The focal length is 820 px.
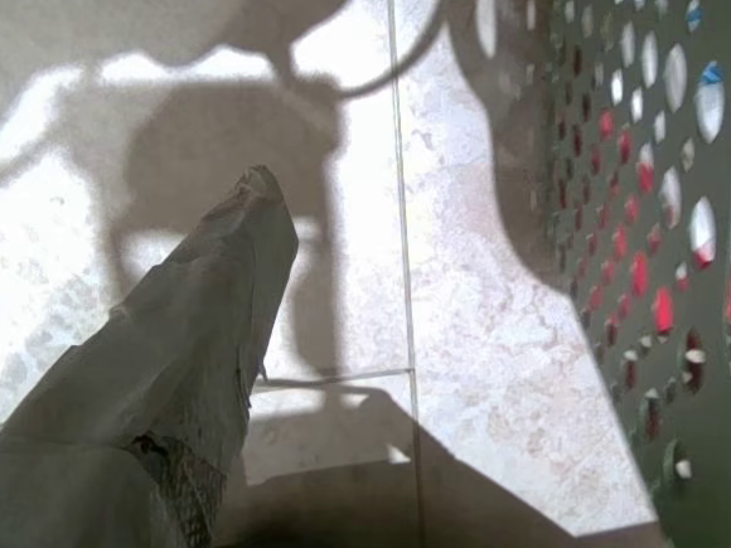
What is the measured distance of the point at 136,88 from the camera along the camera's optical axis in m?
0.478

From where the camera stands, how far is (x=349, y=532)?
56.4cm

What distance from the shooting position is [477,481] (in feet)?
1.837

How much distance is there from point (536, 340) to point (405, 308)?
93 millimetres

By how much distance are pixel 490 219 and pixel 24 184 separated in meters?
0.270

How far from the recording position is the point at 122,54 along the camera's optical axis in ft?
1.547

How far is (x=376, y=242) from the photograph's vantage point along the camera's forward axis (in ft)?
1.739

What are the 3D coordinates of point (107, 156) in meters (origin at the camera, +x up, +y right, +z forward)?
(0.066, -0.140, 0.487)

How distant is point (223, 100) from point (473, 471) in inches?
11.42

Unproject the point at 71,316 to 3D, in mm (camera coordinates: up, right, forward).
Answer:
(-24, -167, 513)

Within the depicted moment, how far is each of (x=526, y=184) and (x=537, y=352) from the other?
0.379 feet

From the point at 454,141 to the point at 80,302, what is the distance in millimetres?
241

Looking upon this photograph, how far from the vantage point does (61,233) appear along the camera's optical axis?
0.497 m

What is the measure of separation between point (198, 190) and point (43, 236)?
0.086 metres

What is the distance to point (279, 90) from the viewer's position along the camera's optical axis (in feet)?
1.609

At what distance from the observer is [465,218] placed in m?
0.533

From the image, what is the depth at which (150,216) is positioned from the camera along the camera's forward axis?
502 mm

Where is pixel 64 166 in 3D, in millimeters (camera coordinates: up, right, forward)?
(60, -162, 485)
